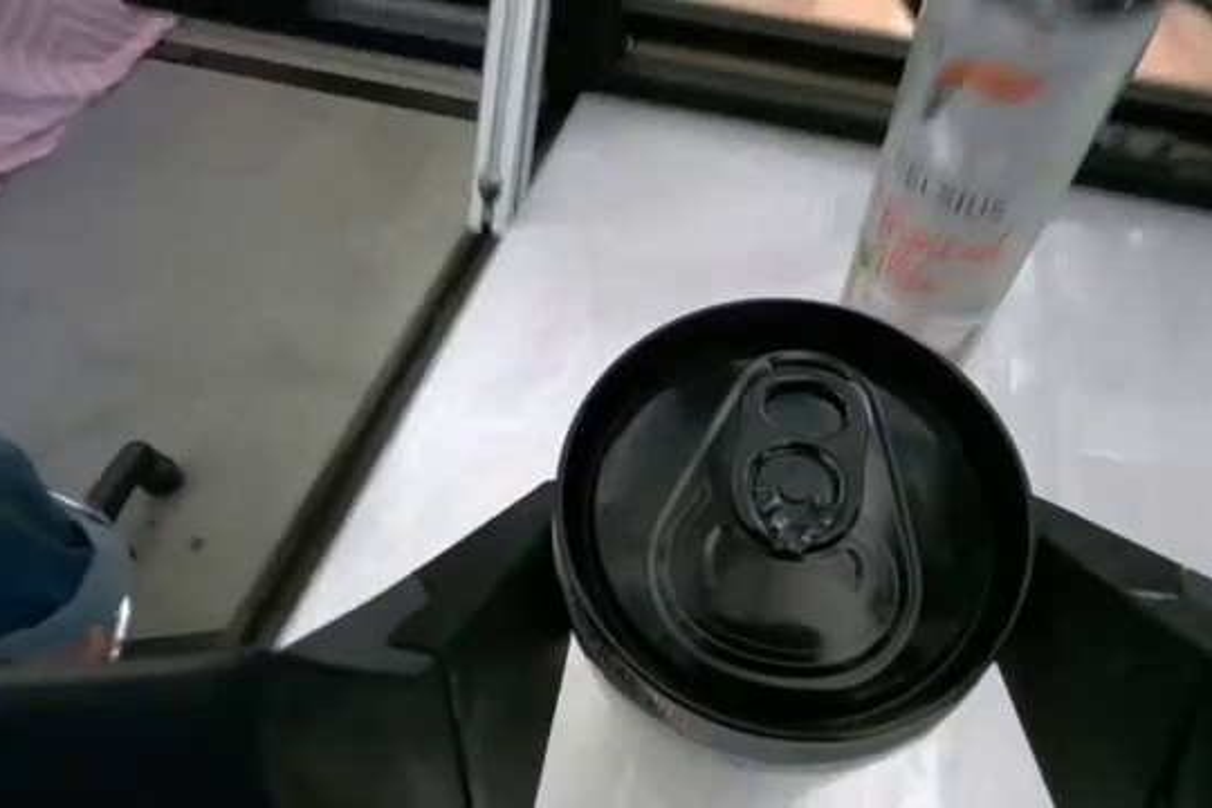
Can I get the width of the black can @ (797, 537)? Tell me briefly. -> About 5.5 centimetres across.
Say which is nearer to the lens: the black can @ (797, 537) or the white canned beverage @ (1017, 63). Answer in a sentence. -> The black can is closer to the camera.
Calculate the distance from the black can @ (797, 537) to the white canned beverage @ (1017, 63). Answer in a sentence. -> I get 15.2 centimetres.
